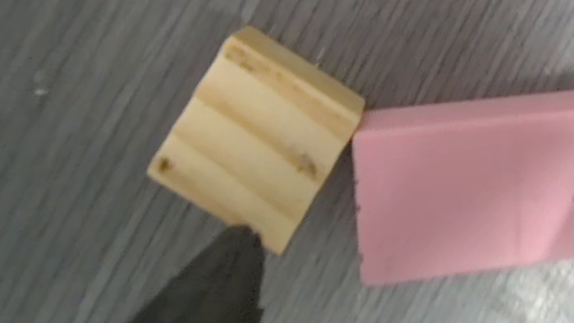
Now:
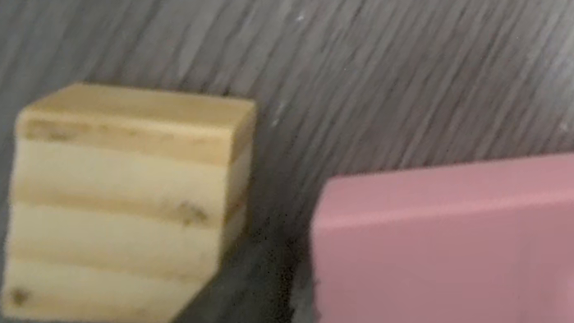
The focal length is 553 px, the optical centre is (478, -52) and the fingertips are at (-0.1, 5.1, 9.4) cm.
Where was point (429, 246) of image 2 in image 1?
[441, 152]
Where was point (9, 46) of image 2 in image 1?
[110, 2]
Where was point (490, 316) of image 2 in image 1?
[489, 210]
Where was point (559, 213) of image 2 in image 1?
[542, 127]
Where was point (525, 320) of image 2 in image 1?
[520, 214]
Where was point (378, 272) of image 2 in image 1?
[403, 173]
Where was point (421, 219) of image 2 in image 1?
[435, 130]
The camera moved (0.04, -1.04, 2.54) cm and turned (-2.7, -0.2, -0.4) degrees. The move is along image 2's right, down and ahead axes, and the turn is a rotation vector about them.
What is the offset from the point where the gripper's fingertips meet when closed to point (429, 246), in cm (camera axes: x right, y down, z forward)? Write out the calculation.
In image 1: (441, 152)
Lens distortion: small
With the camera's turn undone = (441, 152) rotated by (2.7, 0.2, 0.4) degrees = (442, 123)
Parallax in y = 123 - 246 = -123 px
Pixels from centre = 123 - (-52) = 175 px
Depth = (focal length * move down - pixels from centre * move ahead) / parallax = (553 * (-1.04) - 175 * 2.54) / (-123) = (-575.12 - 444.5) / (-123) = -1019.62 / (-123) = 8.3 cm
Right of the camera ≈ -0.7 cm
Down from the camera ≈ 4.2 cm
From the fingertips = (right, down, depth) - fingertips = (-0.7, 4.2, 8.3) - (-0.1, 5.1, 9.4) = (-0.6, -0.9, -1.1) cm
Would closing now pinch that exact spot? maybe
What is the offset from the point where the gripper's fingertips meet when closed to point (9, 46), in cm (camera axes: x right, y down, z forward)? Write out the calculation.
In image 1: (110, 2)
Lens distortion: small
With the camera's turn undone = (110, 2) rotated by (2.7, 0.2, 0.4) degrees = (114, -27)
Parallax in x = 114 - 9 = 105 px
Pixels from centre = 114 - 478 = -364 px
Depth = (focal length * move right - pixels from centre * move ahead) / parallax = (553 * 0.04 - (-364) * 2.54) / 105 = (22.12 - (-924.56)) / 105 = 946.68 / 105 = 9.0 cm
Right of the camera = (x - centre x) * depth / focal length = (9 - 478) * 9.0 / 553 = -7.6 cm
Down from the camera = (y - centre y) * depth / focal length = (46 - (-52)) * 9.0 / 553 = 1.6 cm
From the fingertips = (right, down, depth) - fingertips = (-7.6, 1.6, 9.0) - (-0.1, 5.1, 9.4) = (-7.5, -3.5, -0.4) cm
Would closing now pinch that exact spot? no
